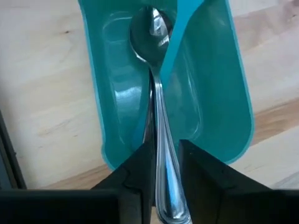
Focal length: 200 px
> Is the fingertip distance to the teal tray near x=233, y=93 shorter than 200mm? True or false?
True.
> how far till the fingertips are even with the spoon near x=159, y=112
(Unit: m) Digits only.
0.031
